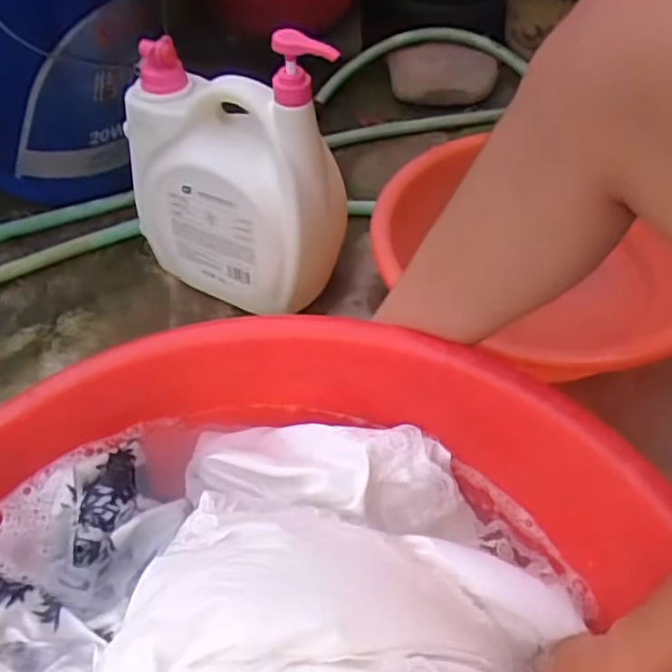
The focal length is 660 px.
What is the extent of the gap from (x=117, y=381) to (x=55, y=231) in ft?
1.546

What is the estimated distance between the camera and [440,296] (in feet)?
1.570

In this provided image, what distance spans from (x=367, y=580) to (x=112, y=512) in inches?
7.67

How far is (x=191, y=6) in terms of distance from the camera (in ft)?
3.658

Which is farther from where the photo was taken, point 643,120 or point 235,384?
point 235,384

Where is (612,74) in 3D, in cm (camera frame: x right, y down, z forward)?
(12.7, -12.0, 30.3)

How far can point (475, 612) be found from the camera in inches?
18.67

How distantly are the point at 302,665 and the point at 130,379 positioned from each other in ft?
0.816

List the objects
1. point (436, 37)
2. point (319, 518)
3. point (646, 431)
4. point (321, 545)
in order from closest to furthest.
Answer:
point (321, 545) → point (319, 518) → point (646, 431) → point (436, 37)

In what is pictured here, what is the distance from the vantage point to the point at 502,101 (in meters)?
1.072

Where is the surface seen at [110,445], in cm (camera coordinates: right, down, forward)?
(-18.1, 8.8, 53.0)

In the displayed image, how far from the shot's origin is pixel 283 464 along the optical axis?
0.532m

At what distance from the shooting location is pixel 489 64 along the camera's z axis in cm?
105.9

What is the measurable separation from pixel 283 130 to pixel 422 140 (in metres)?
0.445

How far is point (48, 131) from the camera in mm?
845

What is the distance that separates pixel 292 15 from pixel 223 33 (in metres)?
0.130

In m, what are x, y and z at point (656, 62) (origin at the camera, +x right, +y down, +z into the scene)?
(0.144, -0.122, 0.296)

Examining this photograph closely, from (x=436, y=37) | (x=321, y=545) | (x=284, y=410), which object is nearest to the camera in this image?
(x=321, y=545)

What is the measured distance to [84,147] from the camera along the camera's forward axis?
0.879 metres

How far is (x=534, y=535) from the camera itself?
0.516 m

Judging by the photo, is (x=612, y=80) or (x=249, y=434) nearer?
(x=612, y=80)

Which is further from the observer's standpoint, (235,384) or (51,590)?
(235,384)

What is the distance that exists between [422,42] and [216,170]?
0.570 meters
